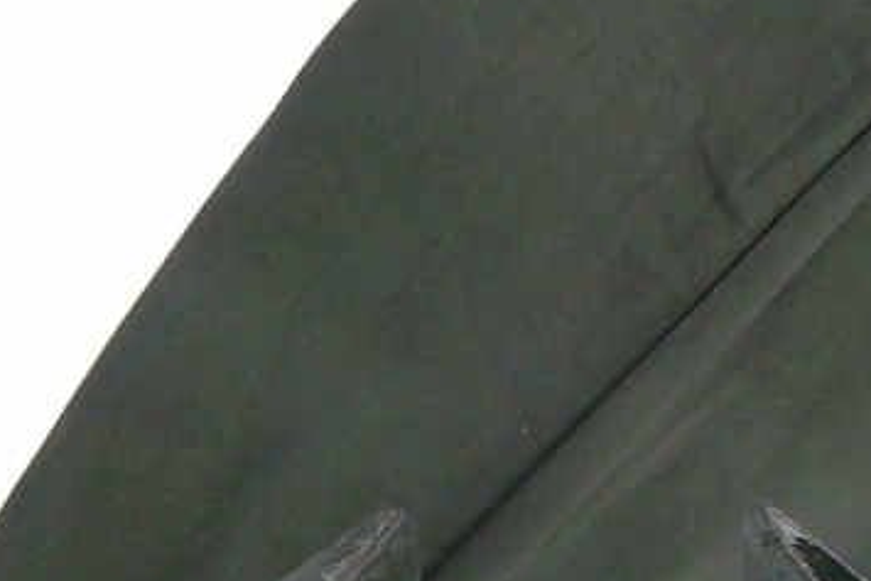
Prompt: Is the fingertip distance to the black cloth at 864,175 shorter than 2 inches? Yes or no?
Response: No.

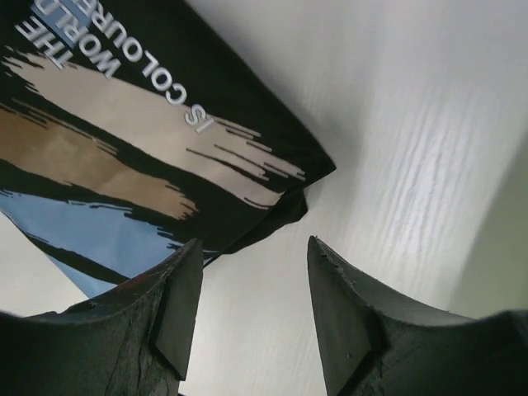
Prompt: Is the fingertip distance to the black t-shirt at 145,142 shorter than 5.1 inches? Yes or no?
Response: Yes.

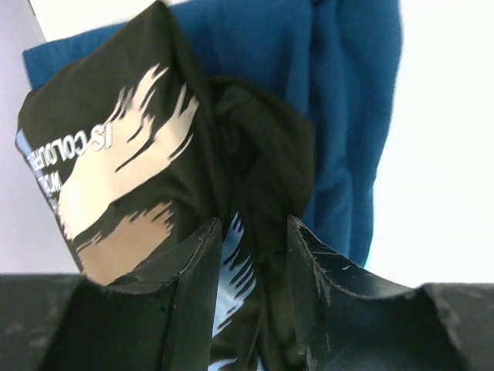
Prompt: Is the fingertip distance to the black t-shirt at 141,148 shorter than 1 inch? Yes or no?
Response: No.

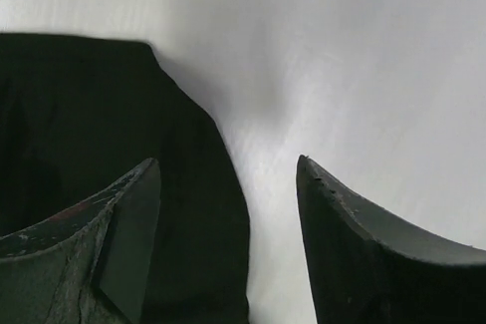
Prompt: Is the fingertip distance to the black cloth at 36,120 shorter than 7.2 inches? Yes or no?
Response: Yes.

